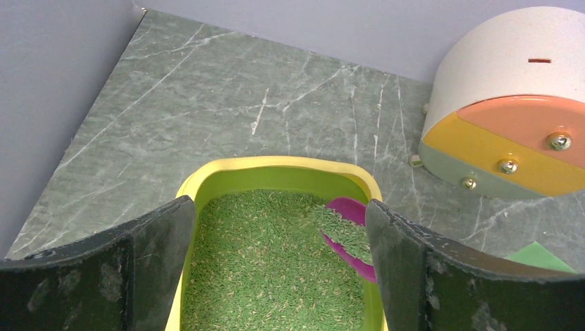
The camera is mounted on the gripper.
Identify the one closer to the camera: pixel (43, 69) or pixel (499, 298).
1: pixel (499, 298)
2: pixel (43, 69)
1
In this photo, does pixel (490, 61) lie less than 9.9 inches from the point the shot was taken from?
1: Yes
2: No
2
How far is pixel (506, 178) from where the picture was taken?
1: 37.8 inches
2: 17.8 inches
2
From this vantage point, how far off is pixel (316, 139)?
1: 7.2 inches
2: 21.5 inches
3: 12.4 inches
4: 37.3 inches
2
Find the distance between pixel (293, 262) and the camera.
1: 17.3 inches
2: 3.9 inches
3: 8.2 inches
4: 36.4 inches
1
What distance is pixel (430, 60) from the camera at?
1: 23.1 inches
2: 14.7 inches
1
